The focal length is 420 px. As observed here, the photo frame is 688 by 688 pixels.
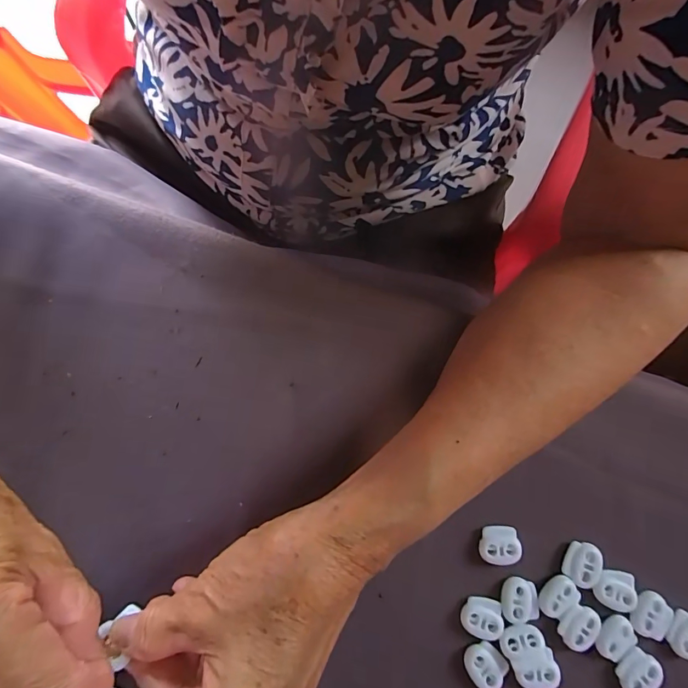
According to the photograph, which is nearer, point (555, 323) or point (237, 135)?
point (555, 323)

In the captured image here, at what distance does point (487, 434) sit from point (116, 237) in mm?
244

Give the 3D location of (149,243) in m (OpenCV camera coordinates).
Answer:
(-0.122, -0.063, 0.264)

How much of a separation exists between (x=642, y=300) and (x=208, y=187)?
0.325 metres

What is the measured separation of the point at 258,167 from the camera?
0.971ft

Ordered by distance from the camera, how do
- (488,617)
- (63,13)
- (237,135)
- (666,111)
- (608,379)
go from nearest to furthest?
(666,111), (608,379), (488,617), (237,135), (63,13)

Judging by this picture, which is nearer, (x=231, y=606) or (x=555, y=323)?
(x=231, y=606)

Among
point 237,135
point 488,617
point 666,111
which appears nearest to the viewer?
point 666,111

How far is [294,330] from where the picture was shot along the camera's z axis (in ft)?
0.837

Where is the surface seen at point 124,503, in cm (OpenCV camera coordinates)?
(-12.2, 8.8, 23.8)

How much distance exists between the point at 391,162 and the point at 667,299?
0.615 ft

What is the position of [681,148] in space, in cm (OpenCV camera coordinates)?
(13.9, -8.1, 17.0)

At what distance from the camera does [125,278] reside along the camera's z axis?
25.9 cm

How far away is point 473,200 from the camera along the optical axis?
0.335m

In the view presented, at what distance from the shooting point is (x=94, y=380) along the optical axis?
254mm

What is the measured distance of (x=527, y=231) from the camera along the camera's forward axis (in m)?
0.323

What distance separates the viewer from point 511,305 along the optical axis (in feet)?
0.708

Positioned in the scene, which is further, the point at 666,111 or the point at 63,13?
the point at 63,13

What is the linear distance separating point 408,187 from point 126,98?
9.75 inches

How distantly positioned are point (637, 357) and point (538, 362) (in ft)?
0.167

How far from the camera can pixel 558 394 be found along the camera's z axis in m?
0.193

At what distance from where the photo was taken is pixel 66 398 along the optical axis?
0.830 ft

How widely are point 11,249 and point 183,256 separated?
11.2cm
